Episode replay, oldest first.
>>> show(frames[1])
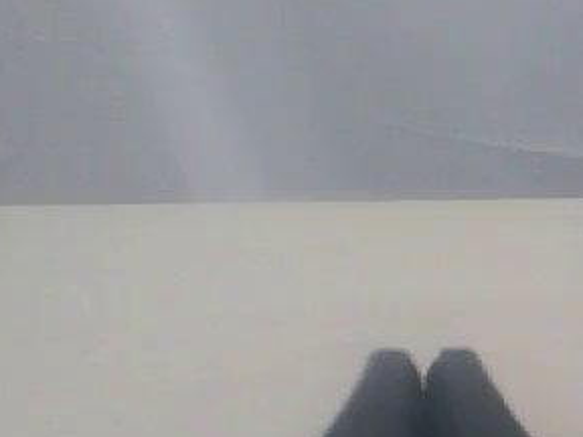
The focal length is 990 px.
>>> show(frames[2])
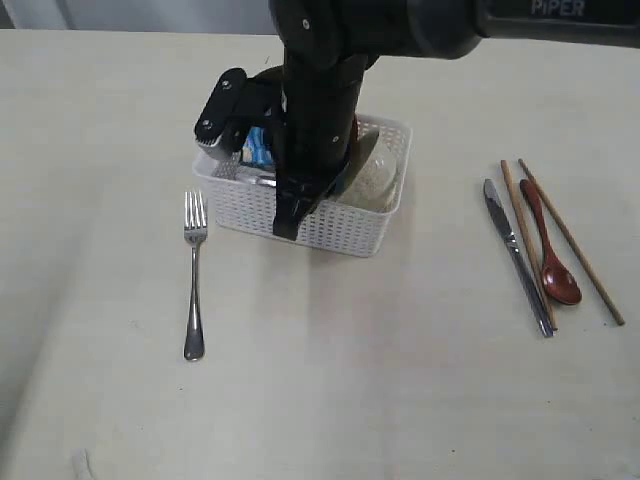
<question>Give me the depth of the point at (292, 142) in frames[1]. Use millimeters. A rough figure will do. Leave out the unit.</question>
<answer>787</answer>
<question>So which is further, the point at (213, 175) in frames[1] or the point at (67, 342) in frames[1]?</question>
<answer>point at (213, 175) in frames[1]</answer>
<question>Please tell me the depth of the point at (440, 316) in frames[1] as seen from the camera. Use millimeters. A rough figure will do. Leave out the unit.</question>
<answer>587</answer>
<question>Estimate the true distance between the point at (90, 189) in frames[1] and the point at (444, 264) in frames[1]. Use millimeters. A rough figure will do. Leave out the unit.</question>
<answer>307</answer>
